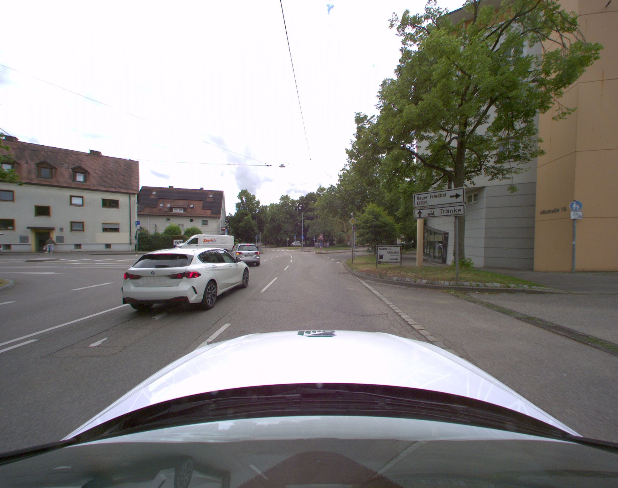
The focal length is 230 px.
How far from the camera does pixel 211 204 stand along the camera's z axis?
4482 centimetres

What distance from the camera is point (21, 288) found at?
26.7 ft

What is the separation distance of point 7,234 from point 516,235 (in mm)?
42219

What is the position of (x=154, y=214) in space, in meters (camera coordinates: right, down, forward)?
(-27.81, -4.81, 40.57)

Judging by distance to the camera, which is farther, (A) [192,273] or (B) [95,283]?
(B) [95,283]

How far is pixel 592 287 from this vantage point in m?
6.35

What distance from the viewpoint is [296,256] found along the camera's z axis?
2642 centimetres

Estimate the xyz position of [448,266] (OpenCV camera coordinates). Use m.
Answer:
(5.65, 0.98, 9.70)

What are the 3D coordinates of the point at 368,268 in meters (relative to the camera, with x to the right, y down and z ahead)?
(2.77, 1.27, 11.64)

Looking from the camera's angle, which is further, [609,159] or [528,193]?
[528,193]

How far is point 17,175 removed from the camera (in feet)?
33.7

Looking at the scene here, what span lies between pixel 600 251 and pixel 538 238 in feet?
7.26

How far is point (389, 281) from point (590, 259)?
28.5 feet

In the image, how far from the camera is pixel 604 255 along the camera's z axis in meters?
9.36

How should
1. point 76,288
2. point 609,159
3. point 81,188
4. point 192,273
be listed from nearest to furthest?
point 192,273 → point 76,288 → point 609,159 → point 81,188

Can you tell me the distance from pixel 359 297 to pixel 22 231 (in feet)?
113

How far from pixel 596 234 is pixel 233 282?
560 inches

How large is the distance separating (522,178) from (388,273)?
10.9m

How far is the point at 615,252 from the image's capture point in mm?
9277

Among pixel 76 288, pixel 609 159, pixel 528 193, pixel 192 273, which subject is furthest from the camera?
pixel 528 193

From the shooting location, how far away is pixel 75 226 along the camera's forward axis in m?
25.2

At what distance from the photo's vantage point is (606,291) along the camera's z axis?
5.87 m

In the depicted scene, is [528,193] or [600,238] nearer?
[600,238]
